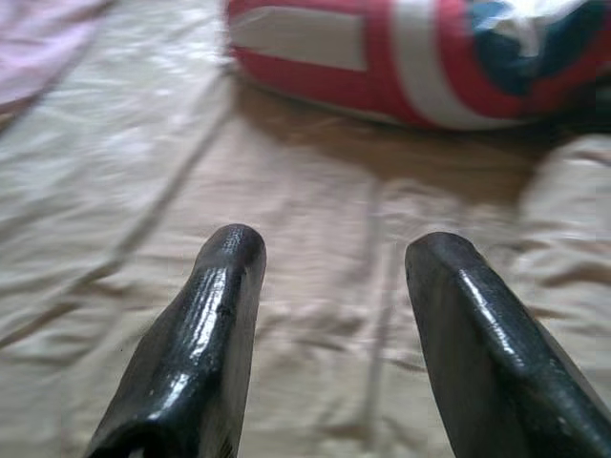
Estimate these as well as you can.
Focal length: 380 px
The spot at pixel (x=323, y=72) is 85mm above the bed.
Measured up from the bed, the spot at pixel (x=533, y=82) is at 133mm.
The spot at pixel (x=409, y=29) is 166mm above the bed.
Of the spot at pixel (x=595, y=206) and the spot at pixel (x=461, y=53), the spot at pixel (x=461, y=53) is higher.
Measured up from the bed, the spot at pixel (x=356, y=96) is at 61mm.
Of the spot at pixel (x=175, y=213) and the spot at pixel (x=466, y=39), the spot at pixel (x=175, y=213) is lower.
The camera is 360mm above the bed.
